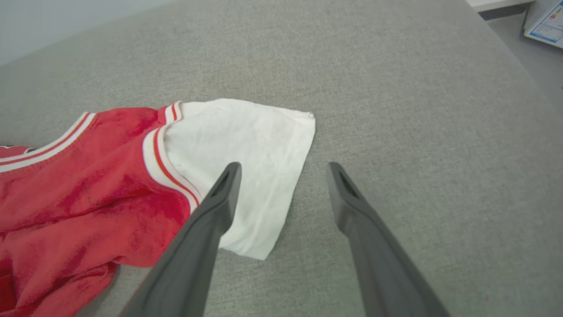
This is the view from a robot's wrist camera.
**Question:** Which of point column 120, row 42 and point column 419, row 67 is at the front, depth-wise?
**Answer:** point column 419, row 67

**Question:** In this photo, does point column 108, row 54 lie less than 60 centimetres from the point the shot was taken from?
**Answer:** yep

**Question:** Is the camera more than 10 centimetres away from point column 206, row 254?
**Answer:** nope

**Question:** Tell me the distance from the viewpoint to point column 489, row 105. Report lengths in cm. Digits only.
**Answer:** 17.5

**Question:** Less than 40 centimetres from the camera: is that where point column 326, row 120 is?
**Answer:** yep

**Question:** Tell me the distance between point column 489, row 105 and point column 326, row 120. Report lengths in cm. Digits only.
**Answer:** 14.0

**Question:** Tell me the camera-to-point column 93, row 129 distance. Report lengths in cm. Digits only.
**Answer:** 19.2

